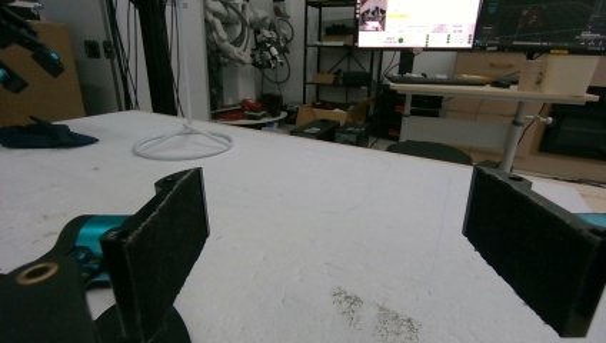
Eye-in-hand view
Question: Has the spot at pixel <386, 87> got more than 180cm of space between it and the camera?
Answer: yes

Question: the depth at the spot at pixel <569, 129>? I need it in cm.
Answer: approximately 203.2cm

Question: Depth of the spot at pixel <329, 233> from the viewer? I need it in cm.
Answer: approximately 24.5cm

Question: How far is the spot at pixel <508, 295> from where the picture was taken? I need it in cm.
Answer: approximately 18.5cm

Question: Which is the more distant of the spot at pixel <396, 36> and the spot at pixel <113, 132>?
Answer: the spot at pixel <396, 36>

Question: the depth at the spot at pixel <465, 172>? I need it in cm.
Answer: approximately 37.6cm

